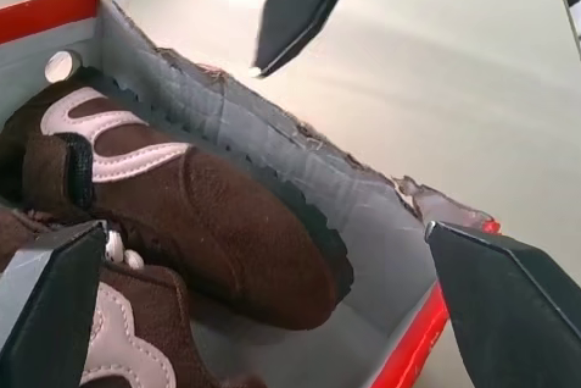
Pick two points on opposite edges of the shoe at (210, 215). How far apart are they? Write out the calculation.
True span: about 14.0 cm
Opposite edges: (12, 117), (349, 284)
Apparent span = sqrt((349 - 12)^2 + (284 - 117)^2) = 376 px
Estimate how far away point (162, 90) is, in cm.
19.7
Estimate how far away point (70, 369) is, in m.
0.082
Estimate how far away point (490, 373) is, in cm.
8.0
